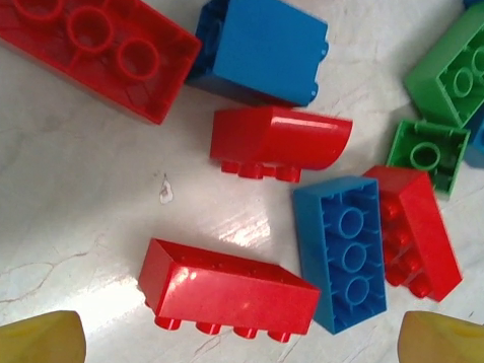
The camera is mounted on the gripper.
For the fingers to point right at the green brick at 448,85, the wrist-cam view says move up.
To be in line with the blue brick at 336,211, the fingertips should slide 4.1 centimeters to the right.
To grasp the green brick at 448,85, the jaws have to slide right.
Measured from the camera, the blue brick at 336,211 is 16.9 centimeters away.
